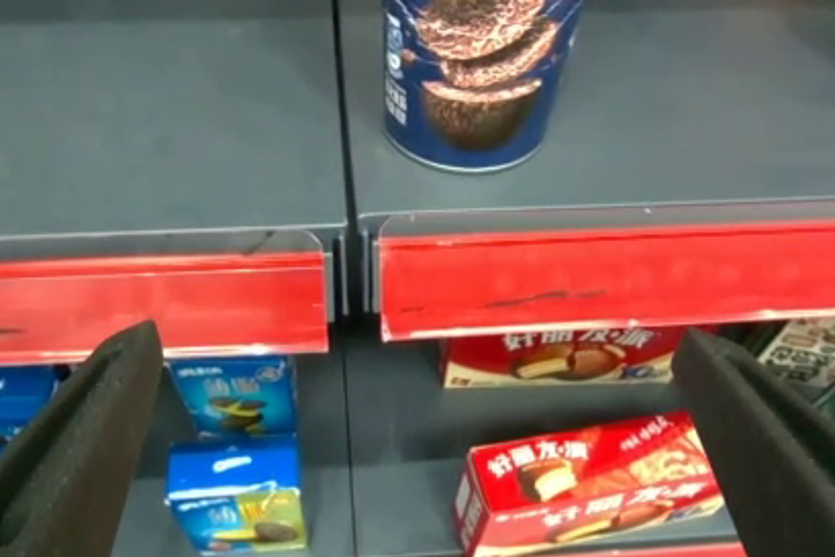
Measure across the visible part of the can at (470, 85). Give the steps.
Physical size: about 6.0 cm
Opposite edges: (384, 85), (558, 85)
Size in the image = 558 - 384 = 174 px
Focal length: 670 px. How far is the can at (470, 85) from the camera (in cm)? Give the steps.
Depth = focal length * physical size / size in the image = 670 * 6.0 / 174 = 23.1 cm
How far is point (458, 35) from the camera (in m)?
0.208
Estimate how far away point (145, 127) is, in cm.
27.3
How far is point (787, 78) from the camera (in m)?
0.278
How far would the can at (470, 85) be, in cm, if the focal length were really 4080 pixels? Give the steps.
Depth = focal length * physical size / size in the image = 4080 * 6.0 / 174 = 140.7 cm
